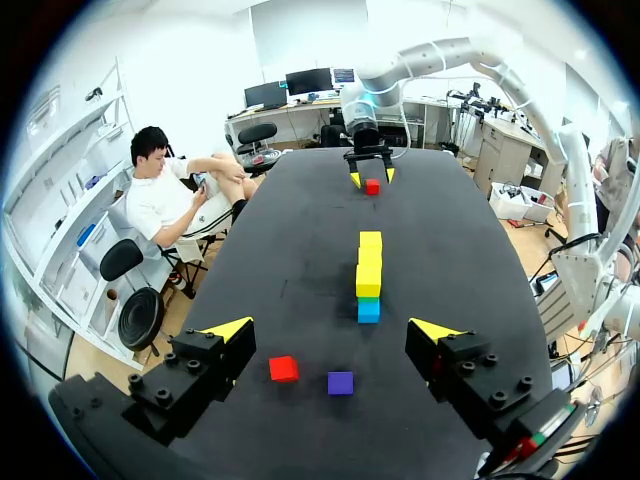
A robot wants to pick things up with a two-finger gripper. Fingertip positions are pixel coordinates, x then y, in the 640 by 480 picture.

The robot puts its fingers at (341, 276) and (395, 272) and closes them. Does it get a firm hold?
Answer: Yes

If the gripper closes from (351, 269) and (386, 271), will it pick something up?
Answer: Yes

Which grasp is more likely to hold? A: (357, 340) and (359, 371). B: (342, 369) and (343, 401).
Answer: B

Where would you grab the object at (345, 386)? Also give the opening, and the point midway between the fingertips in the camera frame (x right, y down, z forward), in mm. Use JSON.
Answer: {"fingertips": [[322, 385], [360, 384]], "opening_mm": 50, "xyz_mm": [15, 184, 231]}

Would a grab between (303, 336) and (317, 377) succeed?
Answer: No

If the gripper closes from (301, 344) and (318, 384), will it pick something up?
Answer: No

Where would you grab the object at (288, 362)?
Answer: [[268, 373], [305, 368]]

